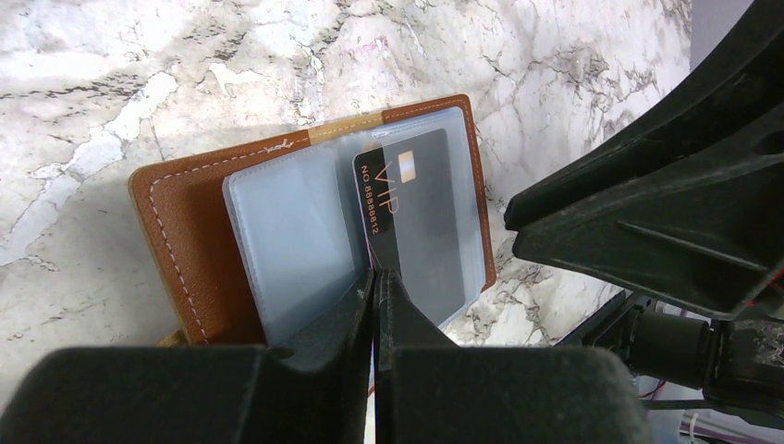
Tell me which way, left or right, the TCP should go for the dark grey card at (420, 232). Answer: right
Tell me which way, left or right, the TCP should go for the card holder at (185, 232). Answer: left
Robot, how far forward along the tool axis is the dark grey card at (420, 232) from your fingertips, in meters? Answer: 0.021 meters
